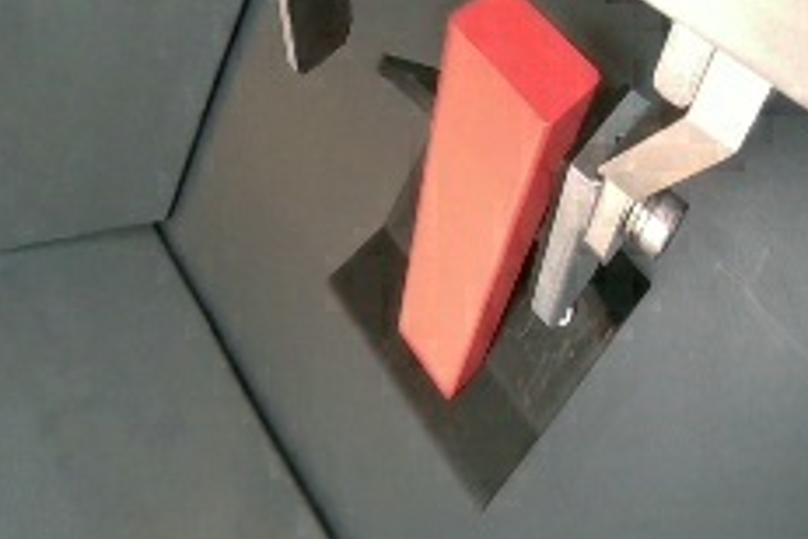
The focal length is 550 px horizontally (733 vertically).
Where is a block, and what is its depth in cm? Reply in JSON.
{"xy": [512, 92], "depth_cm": 15.3}
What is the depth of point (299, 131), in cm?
34.8
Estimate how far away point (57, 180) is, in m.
0.409
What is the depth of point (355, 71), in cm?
32.1
